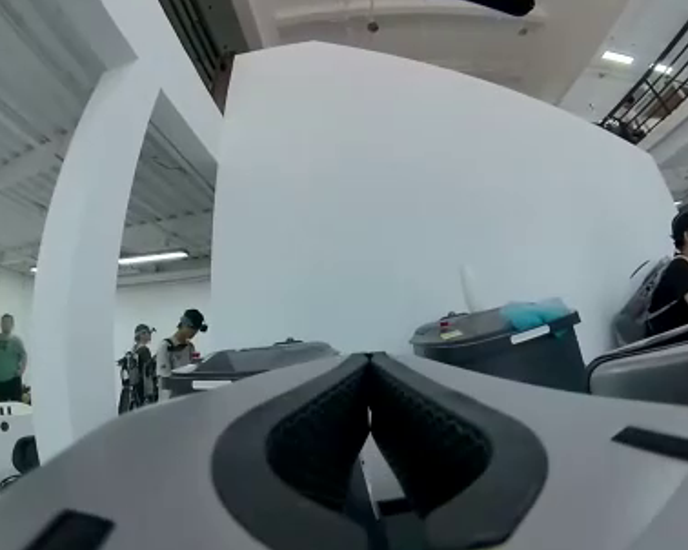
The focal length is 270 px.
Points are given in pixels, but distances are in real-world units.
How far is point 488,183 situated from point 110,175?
2.17 meters

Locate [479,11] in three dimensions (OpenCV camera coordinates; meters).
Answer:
(2.624, -5.032, 3.469)

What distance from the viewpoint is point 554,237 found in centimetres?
162.6

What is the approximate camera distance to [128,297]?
4.38 meters

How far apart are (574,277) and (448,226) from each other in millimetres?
987

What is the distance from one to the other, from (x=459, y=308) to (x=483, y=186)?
87.8cm

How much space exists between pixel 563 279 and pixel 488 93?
1702 mm

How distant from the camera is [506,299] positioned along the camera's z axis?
5.226 ft

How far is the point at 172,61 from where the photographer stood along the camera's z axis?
1.18 metres

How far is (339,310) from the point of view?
164.1cm

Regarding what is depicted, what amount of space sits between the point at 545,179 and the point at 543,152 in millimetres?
278

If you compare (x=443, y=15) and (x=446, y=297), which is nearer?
(x=446, y=297)

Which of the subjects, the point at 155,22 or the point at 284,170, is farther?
the point at 284,170

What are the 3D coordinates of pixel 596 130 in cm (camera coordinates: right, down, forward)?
(243.6, -128.9, 179.5)

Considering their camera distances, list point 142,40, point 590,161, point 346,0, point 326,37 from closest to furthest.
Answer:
point 142,40 < point 590,161 < point 346,0 < point 326,37

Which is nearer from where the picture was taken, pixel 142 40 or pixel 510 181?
pixel 142 40

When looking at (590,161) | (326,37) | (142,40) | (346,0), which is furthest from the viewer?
(326,37)

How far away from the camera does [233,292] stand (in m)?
1.69

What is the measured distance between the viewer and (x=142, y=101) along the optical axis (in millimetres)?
1013

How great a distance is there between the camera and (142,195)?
256.9 centimetres

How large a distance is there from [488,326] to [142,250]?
14.091 feet

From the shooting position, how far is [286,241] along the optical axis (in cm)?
173.1

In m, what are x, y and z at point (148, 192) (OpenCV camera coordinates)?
(-2.085, -0.790, 2.519)
